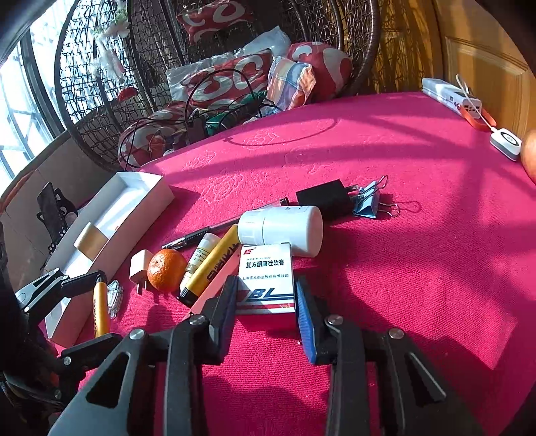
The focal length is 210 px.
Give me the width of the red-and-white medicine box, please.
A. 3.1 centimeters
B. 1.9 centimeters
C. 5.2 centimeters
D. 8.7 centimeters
A.
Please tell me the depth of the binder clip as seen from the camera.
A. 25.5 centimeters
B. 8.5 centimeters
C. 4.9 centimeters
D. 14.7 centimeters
D.
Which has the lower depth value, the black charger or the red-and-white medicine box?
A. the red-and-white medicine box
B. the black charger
A.
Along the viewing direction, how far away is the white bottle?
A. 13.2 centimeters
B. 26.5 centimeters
A.
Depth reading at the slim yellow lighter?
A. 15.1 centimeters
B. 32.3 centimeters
A.
